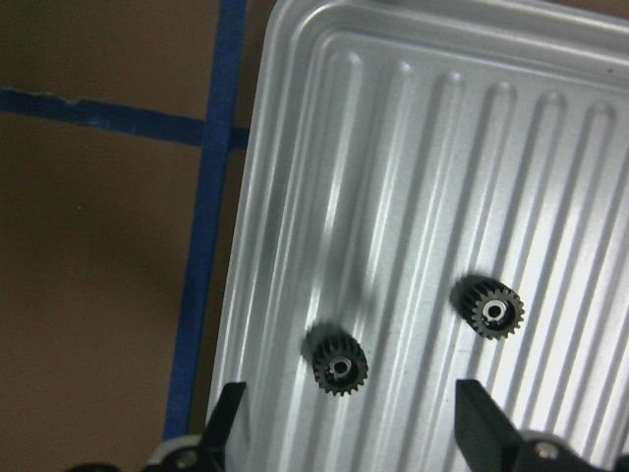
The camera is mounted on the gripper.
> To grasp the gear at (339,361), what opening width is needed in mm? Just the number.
21
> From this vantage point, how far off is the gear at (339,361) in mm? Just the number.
180
